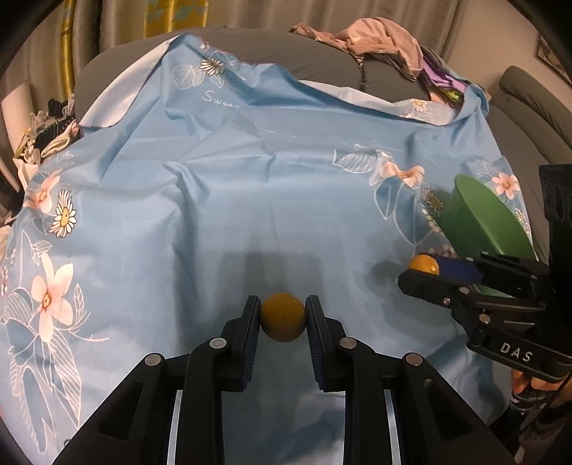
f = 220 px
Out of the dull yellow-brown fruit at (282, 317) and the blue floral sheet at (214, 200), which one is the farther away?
I think the blue floral sheet.
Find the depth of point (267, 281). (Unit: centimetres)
Point (267, 281) sits about 18.5 cm away.
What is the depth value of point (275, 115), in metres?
0.390 m or so.
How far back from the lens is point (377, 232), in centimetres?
Looks like 24.2 cm.
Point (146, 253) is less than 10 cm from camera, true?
no
